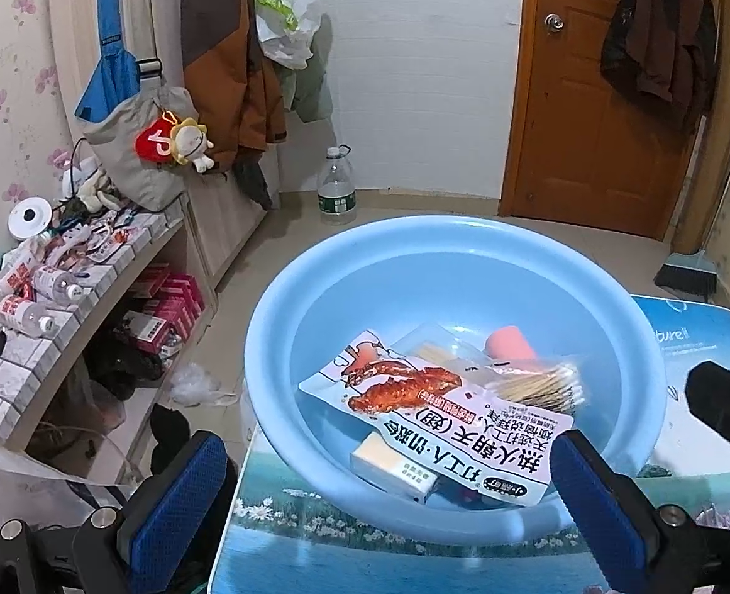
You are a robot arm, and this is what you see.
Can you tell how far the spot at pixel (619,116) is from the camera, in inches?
47.6

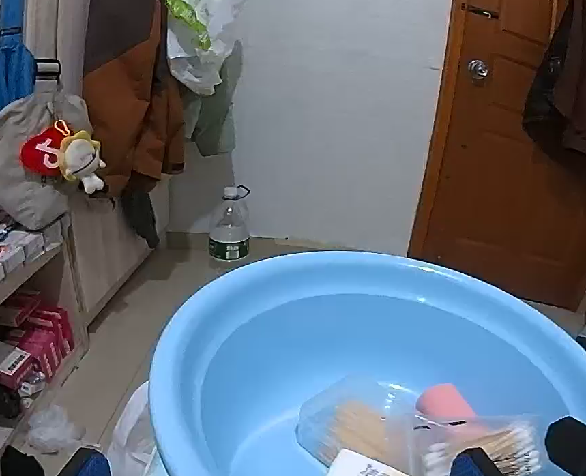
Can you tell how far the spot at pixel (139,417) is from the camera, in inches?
21.0

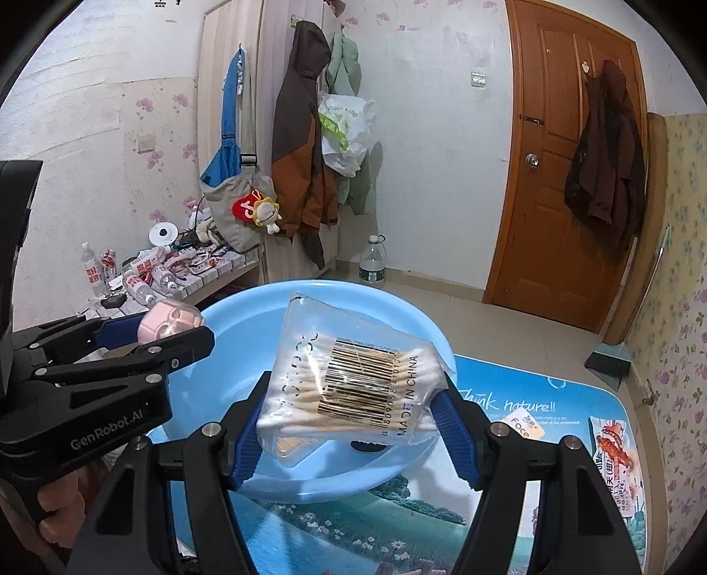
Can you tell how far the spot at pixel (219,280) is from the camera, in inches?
36.0

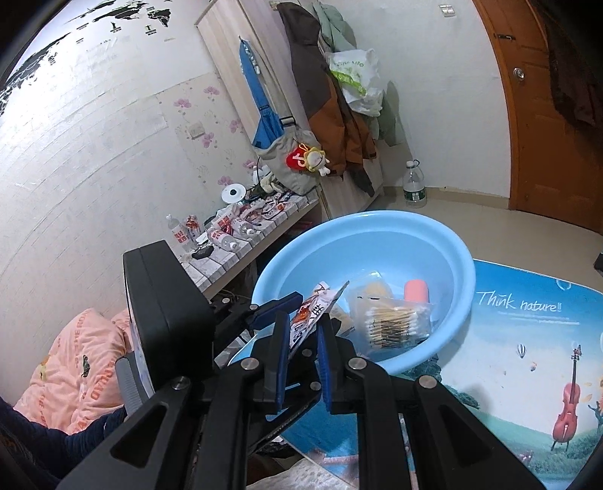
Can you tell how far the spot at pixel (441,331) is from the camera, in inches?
6.0

